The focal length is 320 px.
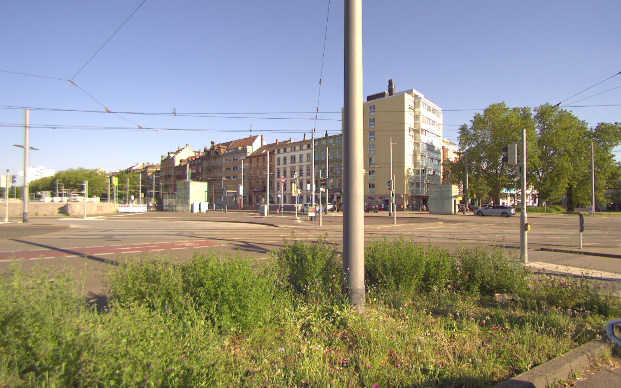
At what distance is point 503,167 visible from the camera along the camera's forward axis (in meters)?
58.1

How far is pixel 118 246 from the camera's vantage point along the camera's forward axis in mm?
10373

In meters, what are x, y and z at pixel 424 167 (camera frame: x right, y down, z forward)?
(23.98, -5.98, 68.23)

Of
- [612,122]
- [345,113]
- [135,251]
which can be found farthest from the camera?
[612,122]

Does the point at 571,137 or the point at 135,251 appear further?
the point at 571,137

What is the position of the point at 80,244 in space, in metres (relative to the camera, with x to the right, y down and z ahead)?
(-7.89, 1.56, 10.80)

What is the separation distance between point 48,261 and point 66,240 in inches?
176

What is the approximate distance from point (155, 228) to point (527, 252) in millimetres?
16820

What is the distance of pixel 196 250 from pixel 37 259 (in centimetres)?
374

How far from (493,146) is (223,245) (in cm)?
6021

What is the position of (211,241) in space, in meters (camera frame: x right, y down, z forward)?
(-3.72, 1.59, 11.72)

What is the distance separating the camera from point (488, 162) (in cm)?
5798

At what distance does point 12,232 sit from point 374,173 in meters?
59.8

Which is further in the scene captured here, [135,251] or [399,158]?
[399,158]

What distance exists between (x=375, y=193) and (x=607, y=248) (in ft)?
190

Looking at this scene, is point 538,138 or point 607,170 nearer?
point 538,138

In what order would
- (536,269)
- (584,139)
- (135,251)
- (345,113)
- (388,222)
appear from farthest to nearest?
1. (584,139)
2. (388,222)
3. (135,251)
4. (536,269)
5. (345,113)

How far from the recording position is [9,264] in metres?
7.39

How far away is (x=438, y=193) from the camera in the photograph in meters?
47.9

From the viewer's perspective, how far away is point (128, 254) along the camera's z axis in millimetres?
8728

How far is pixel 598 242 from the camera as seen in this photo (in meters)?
12.1

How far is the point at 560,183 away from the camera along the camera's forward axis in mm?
57343

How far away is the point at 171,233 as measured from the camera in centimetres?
1450
